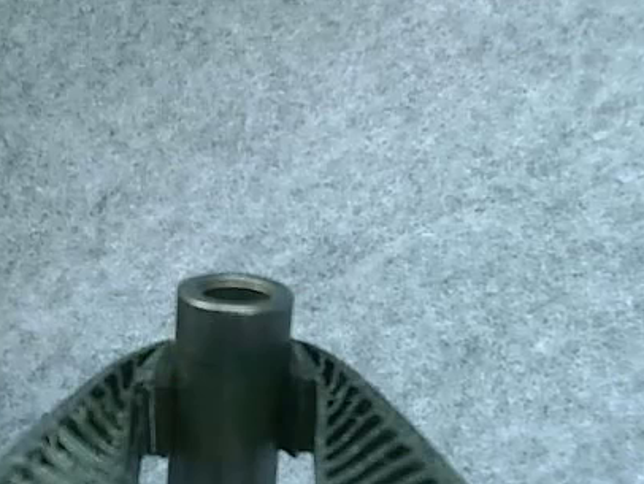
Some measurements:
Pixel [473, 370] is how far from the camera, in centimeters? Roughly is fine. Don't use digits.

Twenty centimetres

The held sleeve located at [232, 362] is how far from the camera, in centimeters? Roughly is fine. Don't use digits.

Ten centimetres

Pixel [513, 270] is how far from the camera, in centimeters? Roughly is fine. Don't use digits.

Twenty-one centimetres

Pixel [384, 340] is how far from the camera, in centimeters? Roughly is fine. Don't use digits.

Twenty-one centimetres

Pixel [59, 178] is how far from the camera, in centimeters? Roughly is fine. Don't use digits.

Twenty-four centimetres

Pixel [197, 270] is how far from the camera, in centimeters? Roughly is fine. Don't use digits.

Twenty-two centimetres

